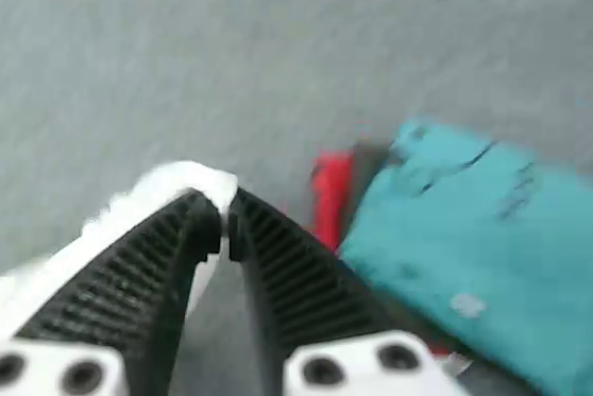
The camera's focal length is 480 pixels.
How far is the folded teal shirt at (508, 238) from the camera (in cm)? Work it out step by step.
Physical span ≈ 13.3 cm
Endpoints: (454, 335), (550, 165)
Apparent span = √((550 - 454)² + (335 - 165)²) = 195 px
Distance = focal length · physical span / apparent span = 480 · 13.3 / 195 = 32.7 cm
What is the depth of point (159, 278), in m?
0.10
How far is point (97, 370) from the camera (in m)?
0.07
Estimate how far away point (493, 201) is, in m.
0.32
